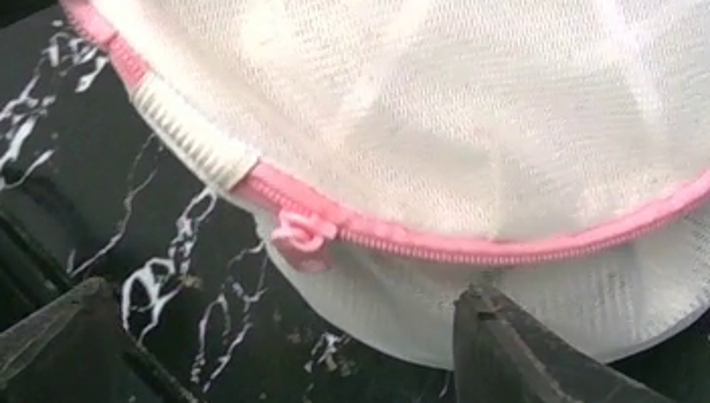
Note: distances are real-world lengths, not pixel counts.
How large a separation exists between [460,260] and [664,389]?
11.2cm

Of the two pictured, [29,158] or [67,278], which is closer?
[67,278]

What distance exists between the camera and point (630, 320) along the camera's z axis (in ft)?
0.672

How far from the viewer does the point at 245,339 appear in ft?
1.097

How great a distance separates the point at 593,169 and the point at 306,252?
0.058 metres

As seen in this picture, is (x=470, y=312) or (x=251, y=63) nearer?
(x=470, y=312)

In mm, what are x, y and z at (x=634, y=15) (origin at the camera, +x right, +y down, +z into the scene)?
(52, -35, 165)

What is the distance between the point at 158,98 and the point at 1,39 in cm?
35.6

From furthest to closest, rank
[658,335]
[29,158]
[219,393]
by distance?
[29,158] → [219,393] → [658,335]

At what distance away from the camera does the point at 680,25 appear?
0.550 ft

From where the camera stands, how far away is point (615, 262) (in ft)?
0.635

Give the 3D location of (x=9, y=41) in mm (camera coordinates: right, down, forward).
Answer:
(-184, -85, 460)

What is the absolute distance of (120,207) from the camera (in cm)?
38.7

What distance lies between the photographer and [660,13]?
16.6cm

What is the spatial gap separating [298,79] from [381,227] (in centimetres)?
3.2

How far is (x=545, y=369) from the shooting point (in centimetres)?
10.2

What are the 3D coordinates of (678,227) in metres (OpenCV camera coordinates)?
(0.070, 0.006, 0.194)

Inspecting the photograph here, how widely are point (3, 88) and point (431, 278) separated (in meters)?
0.338

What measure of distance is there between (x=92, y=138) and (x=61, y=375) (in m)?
0.313

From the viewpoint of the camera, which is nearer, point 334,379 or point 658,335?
point 658,335

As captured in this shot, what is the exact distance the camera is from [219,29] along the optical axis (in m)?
0.155

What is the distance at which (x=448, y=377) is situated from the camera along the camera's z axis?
0.941ft

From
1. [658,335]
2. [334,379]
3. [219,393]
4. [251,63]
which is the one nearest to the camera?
[251,63]
